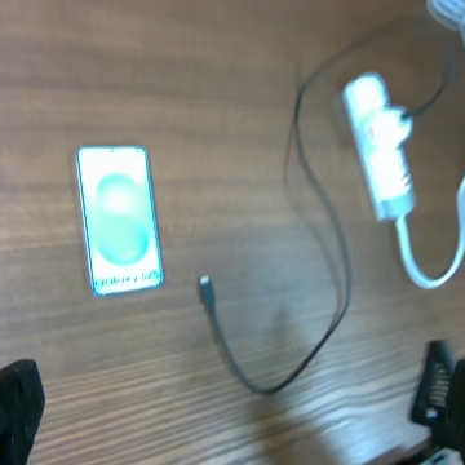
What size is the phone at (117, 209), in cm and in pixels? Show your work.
Physical span ~ 14.8 cm
Endpoints: (110, 146), (127, 289)
Span in pixels = sqrt((127 - 110)**2 + (289 - 146)**2) = 144 px
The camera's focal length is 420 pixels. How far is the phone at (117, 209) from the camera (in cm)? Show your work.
Distance = focal length * physical span / span in pixels = 420 * 14.8 / 144 = 43.2 cm
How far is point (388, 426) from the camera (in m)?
0.580
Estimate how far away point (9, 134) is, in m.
0.391
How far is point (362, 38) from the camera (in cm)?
65.3
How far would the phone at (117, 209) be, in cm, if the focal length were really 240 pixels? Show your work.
Distance = focal length * physical span / span in pixels = 240 * 14.8 / 144 = 24.7 cm
